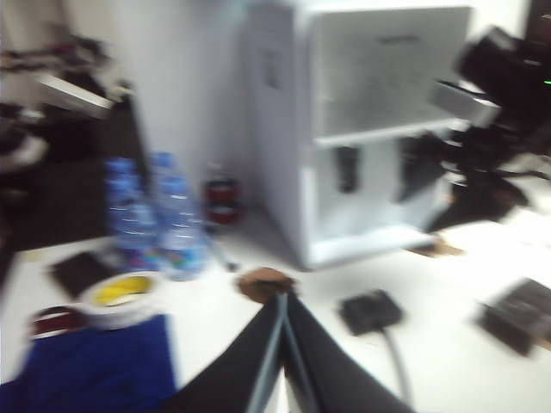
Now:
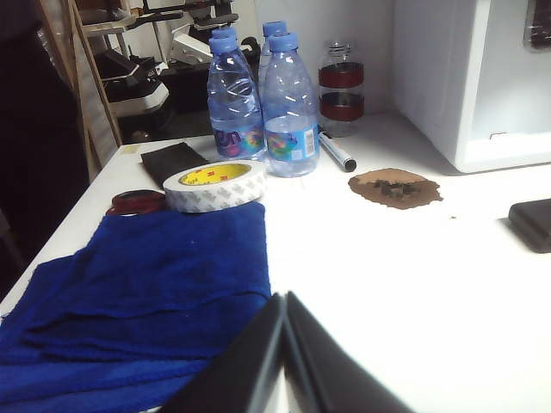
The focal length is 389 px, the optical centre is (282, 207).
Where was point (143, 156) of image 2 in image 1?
[51, 267]
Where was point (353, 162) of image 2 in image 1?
[234, 264]
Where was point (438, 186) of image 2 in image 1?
[298, 282]
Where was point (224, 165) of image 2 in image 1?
[130, 280]
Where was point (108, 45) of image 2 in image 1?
out of view
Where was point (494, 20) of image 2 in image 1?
[317, 176]
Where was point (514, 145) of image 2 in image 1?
[343, 245]
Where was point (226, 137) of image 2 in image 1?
[130, 253]
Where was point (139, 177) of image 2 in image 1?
[49, 292]
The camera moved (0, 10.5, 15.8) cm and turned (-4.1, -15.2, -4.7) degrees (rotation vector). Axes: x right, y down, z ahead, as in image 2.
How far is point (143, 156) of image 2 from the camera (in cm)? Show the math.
Match in image 1: (51, 267)
Lens distortion: small
With the camera's turn undone = (51, 267) rotated by (4.1, 15.2, 4.7) degrees = (173, 221)
Disparity in y = 221 - 156 = 65 px
Pixels from centre = 221 - 207 = 14 px
Depth = (focal length · move down - pixels from centre · move ahead) / disparity = (389 · 10.5 - 14 · 15.8) / 65 = (4084.5 - 221.2) / 65 = 3863.3 / 65 = 59.4 cm
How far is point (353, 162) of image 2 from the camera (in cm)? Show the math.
Match in image 1: (234, 264)
Lens distortion: small
With the camera's turn undone = (234, 264) rotated by (4.1, 15.2, 4.7) degrees = (334, 236)
Disparity in y = 236 - 162 = 74 px
Pixels from centre = 236 - 207 = 29 px
Depth = (focal length · move down - pixels from centre · move ahead) / disparity = (389 · 10.5 - 29 · 15.8) / 74 = (4084.5 - 458.2) / 74 = 3626.3 / 74 = 49.0 cm
